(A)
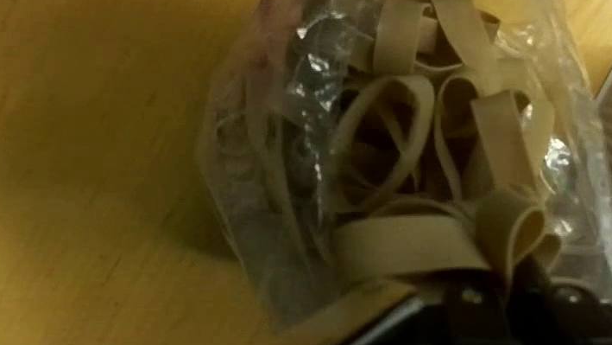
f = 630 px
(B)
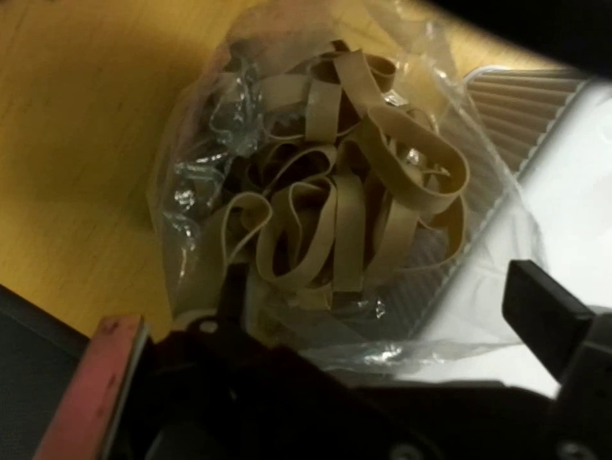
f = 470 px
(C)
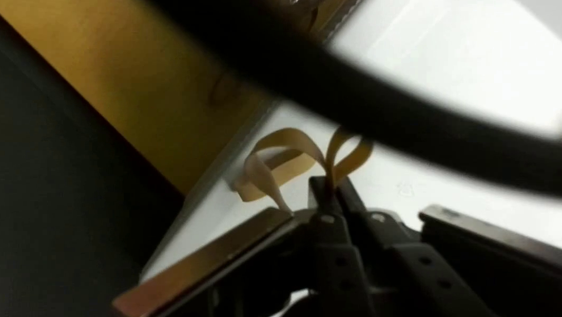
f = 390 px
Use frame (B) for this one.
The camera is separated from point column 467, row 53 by 33.5cm.
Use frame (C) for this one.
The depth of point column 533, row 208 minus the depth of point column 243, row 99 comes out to -13.9cm.
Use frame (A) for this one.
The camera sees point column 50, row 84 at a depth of 39.5cm.
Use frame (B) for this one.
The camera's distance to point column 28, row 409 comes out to 44.7cm.
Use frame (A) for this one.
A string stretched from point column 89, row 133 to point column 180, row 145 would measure 5.6cm.
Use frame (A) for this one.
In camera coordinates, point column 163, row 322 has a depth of 40.7cm.
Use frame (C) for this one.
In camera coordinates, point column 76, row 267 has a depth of 34.7cm.
